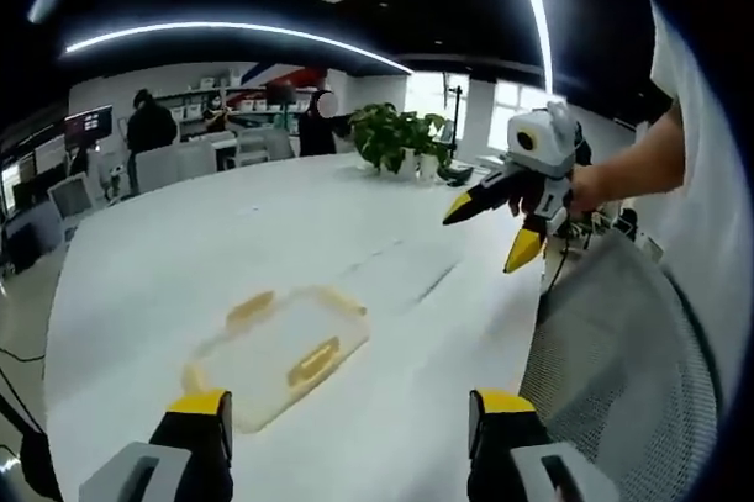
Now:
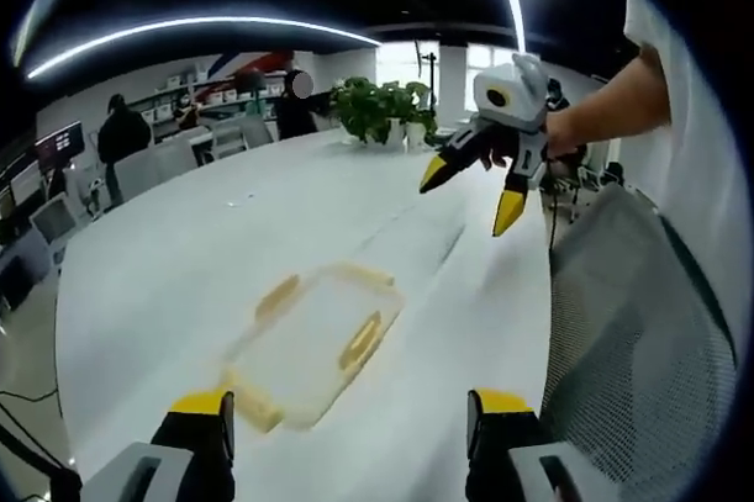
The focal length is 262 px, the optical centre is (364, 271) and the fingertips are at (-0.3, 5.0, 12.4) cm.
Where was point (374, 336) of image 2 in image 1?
[329, 360]
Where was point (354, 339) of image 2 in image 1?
[306, 360]
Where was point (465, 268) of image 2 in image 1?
[443, 307]
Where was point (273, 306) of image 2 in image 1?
[245, 315]
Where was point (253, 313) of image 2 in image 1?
[225, 319]
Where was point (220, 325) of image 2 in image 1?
[196, 325]
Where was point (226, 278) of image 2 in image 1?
[213, 283]
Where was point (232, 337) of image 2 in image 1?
[204, 338]
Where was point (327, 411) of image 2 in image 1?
[271, 422]
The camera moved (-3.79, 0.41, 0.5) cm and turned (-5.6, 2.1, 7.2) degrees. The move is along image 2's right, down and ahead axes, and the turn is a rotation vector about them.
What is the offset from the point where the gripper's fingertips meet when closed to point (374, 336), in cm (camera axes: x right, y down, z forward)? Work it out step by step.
Match in image 1: (329, 360)
Lens distortion: small
With the camera's turn undone = (329, 360) rotated by (5.6, -2.1, -7.2) degrees = (330, 337)
Parallax in x = 330 − 374 = -44 px
Pixels from centre = 330 − 364 = -34 px
Depth = (focal length × move right − pixels from centre × move ahead) ÷ parallax = (262 × (-3.79) − (-34) × 0.5) ÷ (-44) = (-992.98 − (-17)) ÷ (-44) = -975.98 ÷ (-44) = 22.2 cm
Right of the camera = (x − centre x) × depth ÷ focal length = (374 − 364) × 22.2 ÷ 262 = 0.8 cm
Down from the camera = (y − centre y) × depth ÷ focal length = (336 − 271) × 22.2 ÷ 262 = 5.5 cm
Offset = (right, down, depth) − fingertips = (0.8, 5.5, 22.2) − (-0.3, 5.0, 12.4) = (1.1, 0.5, 9.8) cm
If I closed now, would that point be between the fingertips? no
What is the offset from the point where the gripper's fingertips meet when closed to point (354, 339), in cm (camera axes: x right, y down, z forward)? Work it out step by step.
Match in image 1: (306, 360)
Lens distortion: small
With the camera's turn undone = (306, 360) rotated by (5.6, -2.1, -7.2) degrees = (308, 340)
Parallax in x = 308 − 354 = -46 px
Pixels from centre = 308 − 364 = -56 px
Depth = (focal length × move right − pixels from centre × move ahead) ÷ parallax = (262 × (-3.79) − (-56) × 0.5) ÷ (-46) = (-992.98 − (-28)) ÷ (-46) = -964.98 ÷ (-46) = 21.0 cm
Right of the camera = (x − centre x) × depth ÷ focal length = (354 − 364) × 21.0 ÷ 262 = -0.8 cm
Down from the camera = (y − centre y) × depth ÷ focal length = (339 − 271) × 21.0 ÷ 262 = 5.5 cm
Offset = (right, down, depth) − fingertips = (-0.8, 5.5, 21.0) − (-0.3, 5.0, 12.4) = (-0.5, 0.5, 8.6) cm
If I closed now, would that point be between the fingertips? no
